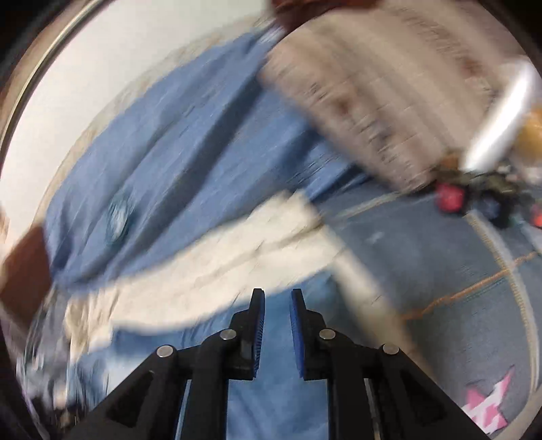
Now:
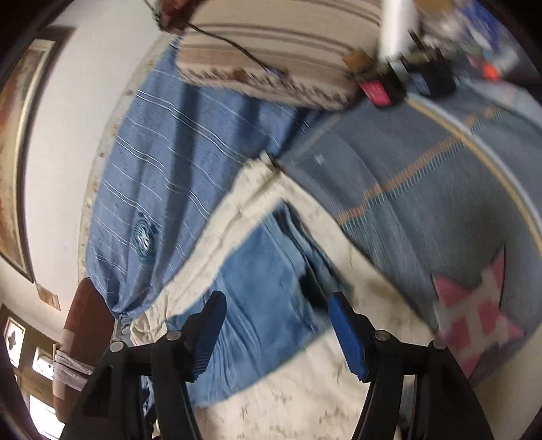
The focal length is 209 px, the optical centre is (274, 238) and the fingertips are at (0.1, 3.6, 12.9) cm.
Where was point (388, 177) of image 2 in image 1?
[452, 289]
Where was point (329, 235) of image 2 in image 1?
[386, 325]
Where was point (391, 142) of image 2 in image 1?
[454, 253]
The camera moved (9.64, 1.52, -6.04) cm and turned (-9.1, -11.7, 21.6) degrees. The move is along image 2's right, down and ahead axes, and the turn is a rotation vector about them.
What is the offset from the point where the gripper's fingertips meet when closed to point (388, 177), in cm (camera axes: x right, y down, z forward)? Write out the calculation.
Match in image 1: (452, 289)
Lens distortion: too large to triangulate
Depth by eye ≈ 17.2 cm
Right of the camera ≈ 10.9 cm
Down from the camera ≈ -5.8 cm
Offset = (right, down, depth) − fingertips = (10.9, -5.8, 17.2) − (0.1, 3.6, 12.9) = (10.8, -9.4, 4.3) cm
Between the fingers? no
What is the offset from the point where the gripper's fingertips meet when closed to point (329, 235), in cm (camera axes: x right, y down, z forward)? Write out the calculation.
Match in image 1: (386, 325)
Lens distortion: too large to triangulate
Depth by eye ≈ 19.6 cm
Right of the camera = (x − centre x) × depth / focal length = (329 − 274) × 19.6 / 209 = 5.2 cm
Down from the camera = (y − centre y) × depth / focal length = (235 − 238) × 19.6 / 209 = -0.3 cm
Offset = (right, down, depth) − fingertips = (5.2, -0.3, 19.6) − (0.1, 3.6, 12.9) = (5.1, -3.9, 6.7) cm
Between the fingers? no
